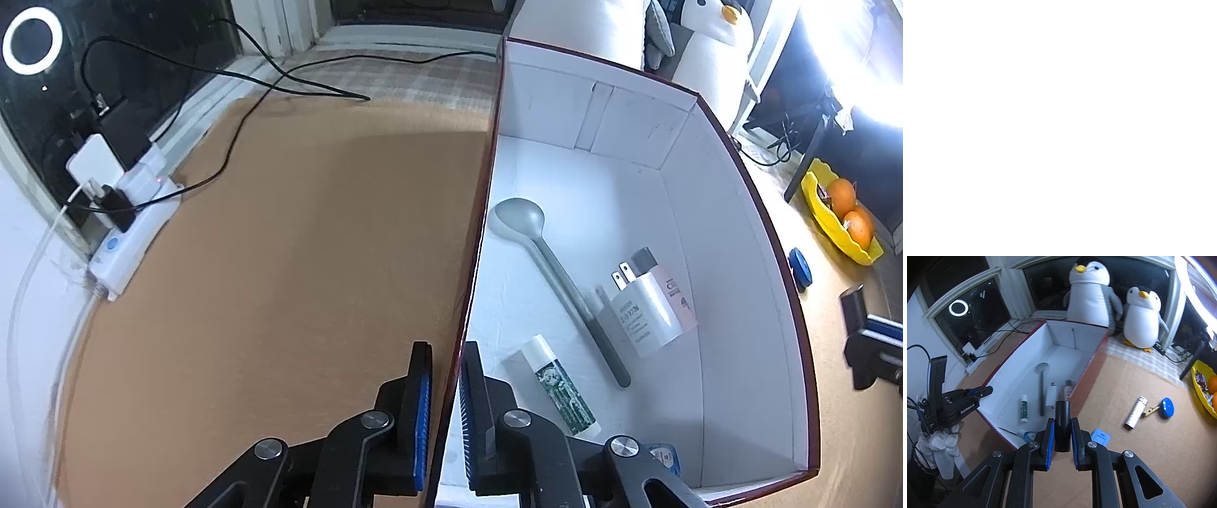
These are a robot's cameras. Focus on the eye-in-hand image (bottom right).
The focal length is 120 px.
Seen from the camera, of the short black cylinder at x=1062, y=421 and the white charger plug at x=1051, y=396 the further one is the white charger plug.
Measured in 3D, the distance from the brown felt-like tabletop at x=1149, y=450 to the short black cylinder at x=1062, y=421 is 22 cm.
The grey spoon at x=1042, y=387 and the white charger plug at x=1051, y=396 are 7 cm apart.
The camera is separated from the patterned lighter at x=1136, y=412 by 22 cm.
